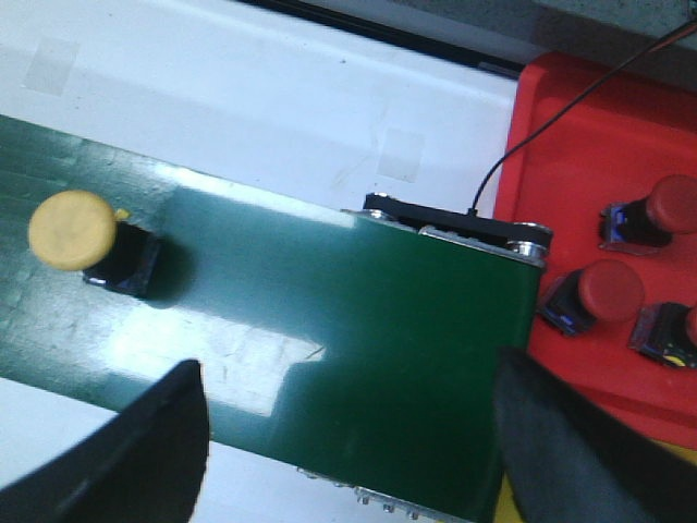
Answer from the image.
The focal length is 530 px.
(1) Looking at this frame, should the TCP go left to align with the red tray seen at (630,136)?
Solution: no
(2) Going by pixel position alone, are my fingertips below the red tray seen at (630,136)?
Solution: Yes.
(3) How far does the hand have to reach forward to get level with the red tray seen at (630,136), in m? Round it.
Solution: 0.32 m.
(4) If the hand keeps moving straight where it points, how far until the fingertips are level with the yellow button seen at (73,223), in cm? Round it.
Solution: About 12 cm, forward only.
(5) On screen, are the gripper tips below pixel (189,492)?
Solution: No.
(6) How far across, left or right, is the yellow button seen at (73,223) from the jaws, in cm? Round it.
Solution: It comes to 12 cm to the left.
